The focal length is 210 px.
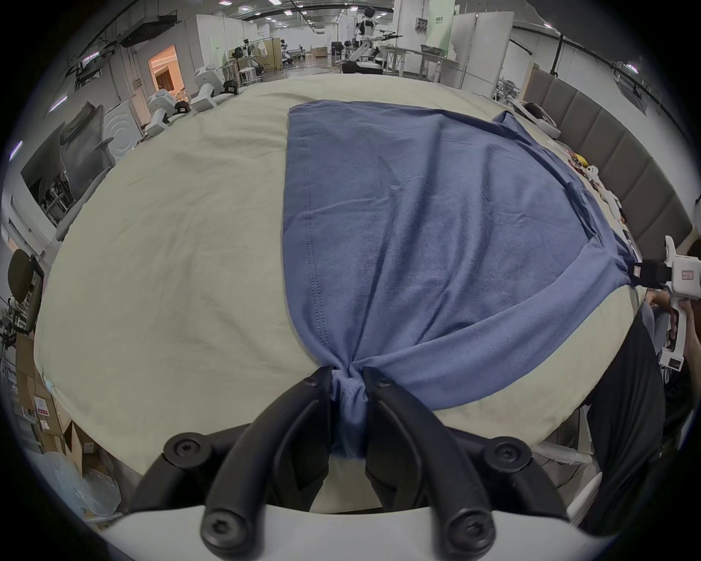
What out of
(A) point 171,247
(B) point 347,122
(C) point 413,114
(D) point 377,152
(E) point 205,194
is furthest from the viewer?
(C) point 413,114

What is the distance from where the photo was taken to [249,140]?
21.6cm

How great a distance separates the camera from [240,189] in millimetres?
164

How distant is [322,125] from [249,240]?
20.9 centimetres

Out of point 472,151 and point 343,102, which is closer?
point 472,151

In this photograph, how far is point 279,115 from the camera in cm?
26.4

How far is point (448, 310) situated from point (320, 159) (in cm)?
18.7

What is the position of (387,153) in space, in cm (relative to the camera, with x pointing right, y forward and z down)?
(4.0, 19.7, -13.9)

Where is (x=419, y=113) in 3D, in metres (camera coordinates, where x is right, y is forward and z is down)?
(0.122, 0.274, -0.297)

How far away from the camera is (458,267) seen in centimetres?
16.8

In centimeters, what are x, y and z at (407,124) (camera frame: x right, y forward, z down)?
(8.5, 24.3, -23.3)

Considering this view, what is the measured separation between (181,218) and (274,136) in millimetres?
159

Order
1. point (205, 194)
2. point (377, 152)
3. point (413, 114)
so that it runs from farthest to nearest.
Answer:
1. point (413, 114)
2. point (377, 152)
3. point (205, 194)

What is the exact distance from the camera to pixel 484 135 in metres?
0.262

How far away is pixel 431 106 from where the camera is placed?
32.4cm

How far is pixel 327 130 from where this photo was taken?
22.1 cm

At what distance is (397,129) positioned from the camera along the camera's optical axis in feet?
0.756

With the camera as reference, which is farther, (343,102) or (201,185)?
(343,102)

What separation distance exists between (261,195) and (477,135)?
36.2 centimetres

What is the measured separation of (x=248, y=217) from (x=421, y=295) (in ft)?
0.498

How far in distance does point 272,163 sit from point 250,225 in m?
0.088

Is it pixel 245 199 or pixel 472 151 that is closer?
pixel 245 199

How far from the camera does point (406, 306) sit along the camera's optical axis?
0.153 m
